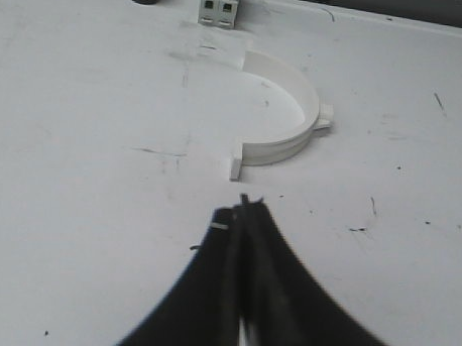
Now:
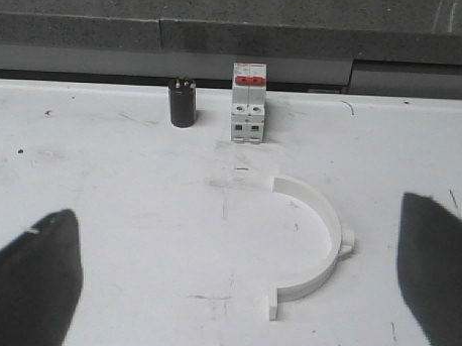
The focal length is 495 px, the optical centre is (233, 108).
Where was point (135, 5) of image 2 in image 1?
out of view
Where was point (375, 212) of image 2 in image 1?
[355, 102]
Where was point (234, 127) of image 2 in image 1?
[204, 4]
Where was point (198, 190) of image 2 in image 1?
[155, 58]
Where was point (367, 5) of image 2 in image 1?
out of view
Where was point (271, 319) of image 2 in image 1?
[232, 179]
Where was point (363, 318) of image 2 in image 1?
[339, 190]
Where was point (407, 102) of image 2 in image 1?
[390, 19]
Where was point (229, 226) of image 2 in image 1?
[189, 93]
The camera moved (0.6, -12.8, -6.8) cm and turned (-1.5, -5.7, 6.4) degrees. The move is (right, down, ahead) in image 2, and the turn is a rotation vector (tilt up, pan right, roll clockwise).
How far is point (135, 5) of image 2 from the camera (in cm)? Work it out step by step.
Same point in image 1: out of view, so can't triangulate
Depth by eye ≈ 57.7 cm
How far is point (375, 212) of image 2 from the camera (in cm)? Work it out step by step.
Same point in image 1: (355, 102)
Lens distortion: small
Corrected for the turn = (355, 102) rotated by (1.5, 5.7, -6.4) degrees = (407, 72)
Parallax in y = 72 − 212 = -140 px
Pixels from centre = 72 − 108 = -36 px
Depth = (focal length × move down − pixels from centre × move ahead) ÷ parallax = (495 × (-12.8) − (-36) × (-6.8)) ÷ (-140) = (-6336 − 244.8) ÷ (-140) = -6580.8 ÷ (-140) = 47.0 cm
